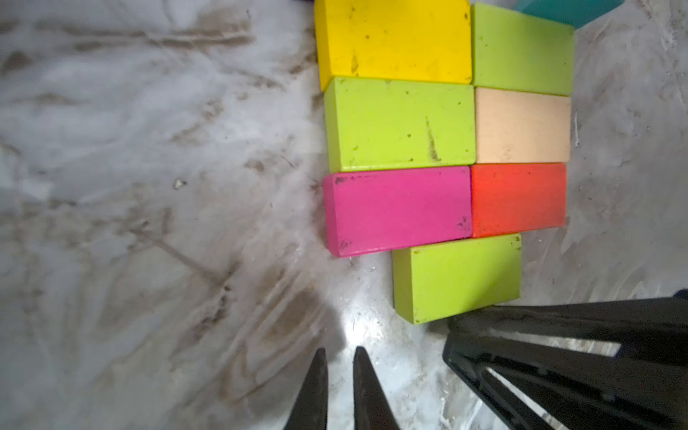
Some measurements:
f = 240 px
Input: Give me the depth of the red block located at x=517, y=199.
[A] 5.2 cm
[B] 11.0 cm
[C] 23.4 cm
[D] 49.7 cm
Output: B
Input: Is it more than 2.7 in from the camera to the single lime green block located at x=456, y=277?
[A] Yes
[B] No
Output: A
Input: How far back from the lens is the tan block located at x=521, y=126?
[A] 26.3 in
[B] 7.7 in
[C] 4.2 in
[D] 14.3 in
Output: C
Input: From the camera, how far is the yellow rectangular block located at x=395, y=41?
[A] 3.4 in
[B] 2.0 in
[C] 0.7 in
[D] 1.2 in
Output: A
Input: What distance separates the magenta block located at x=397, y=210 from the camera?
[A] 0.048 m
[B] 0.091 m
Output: B
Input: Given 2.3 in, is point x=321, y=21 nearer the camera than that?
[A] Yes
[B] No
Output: B
